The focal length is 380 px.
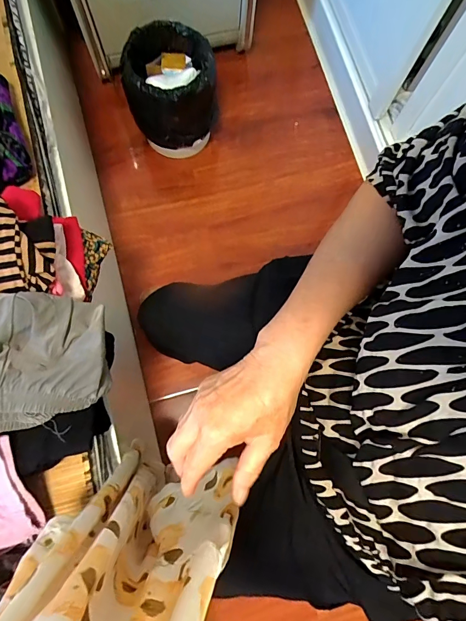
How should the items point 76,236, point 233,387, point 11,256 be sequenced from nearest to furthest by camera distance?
point 233,387 → point 11,256 → point 76,236

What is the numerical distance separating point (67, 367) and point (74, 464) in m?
0.176

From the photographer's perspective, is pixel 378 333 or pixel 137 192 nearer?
pixel 378 333

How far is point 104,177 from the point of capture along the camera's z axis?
1138 mm

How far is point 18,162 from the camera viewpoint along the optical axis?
627 millimetres

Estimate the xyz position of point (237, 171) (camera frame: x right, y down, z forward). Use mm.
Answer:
(14, -413, 1124)

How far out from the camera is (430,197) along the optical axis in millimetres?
285

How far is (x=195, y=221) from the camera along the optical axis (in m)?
1.078

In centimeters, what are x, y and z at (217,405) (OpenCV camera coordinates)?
(-1.2, 7.5, 30.1)

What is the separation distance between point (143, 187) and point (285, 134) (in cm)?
45.7

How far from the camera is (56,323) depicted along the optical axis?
1.634 ft

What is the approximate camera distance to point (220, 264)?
1087 millimetres

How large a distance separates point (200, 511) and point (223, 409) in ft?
0.553

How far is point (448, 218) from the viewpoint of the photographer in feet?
0.764

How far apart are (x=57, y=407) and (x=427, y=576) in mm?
418

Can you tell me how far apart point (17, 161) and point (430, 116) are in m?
0.974

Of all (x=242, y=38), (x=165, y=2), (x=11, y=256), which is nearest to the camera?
(x=11, y=256)

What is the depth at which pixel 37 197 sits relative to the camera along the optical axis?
23.52 inches

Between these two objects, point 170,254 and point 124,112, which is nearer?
point 170,254

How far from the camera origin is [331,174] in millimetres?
1135

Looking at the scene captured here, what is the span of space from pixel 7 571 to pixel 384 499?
18.52 inches

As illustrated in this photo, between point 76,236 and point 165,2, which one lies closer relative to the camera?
point 76,236

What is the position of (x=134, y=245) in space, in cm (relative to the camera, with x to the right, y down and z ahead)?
(-27.0, -17.7, 103.5)
